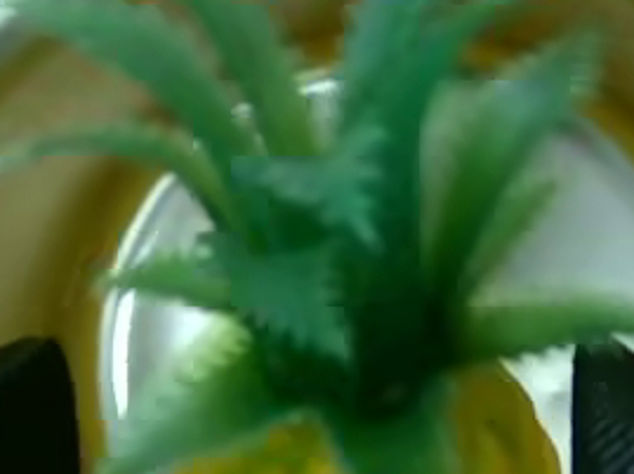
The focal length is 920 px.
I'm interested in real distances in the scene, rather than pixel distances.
| the point at (611,187) to the point at (109,312) dist | 4.0 in. |
| distance from camera to the point at (267,465) | 4.3 in. |
| depth at the point at (81,192) | 6.5 in. |
| the point at (64,305) depth (from camera) | 7.1 in. |
